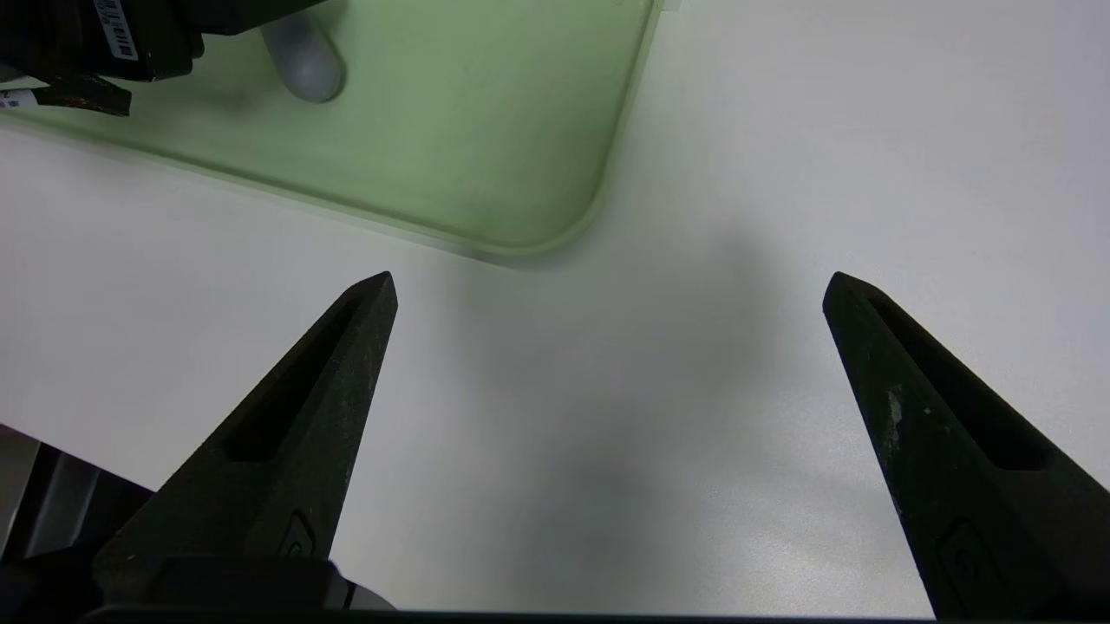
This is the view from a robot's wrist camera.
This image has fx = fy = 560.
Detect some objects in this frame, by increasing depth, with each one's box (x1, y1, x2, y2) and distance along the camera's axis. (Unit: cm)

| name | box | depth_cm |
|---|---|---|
| gray oval object | [260, 11, 343, 103] | 22.3 |
| green tray | [19, 0, 659, 254] | 22.6 |

